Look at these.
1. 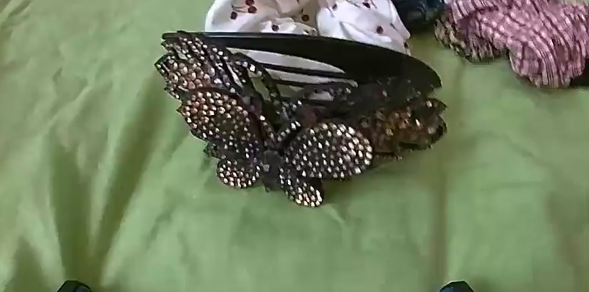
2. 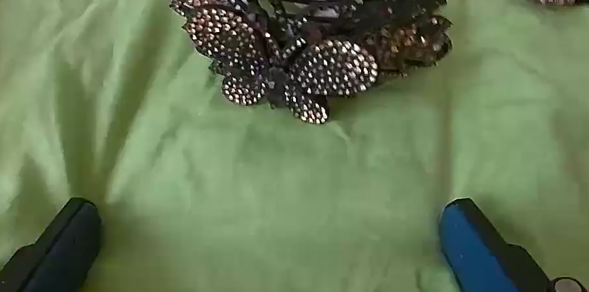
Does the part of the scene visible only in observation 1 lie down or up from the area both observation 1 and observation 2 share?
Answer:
Up.
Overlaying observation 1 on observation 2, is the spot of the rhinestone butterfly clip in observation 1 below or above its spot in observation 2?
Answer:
Below.
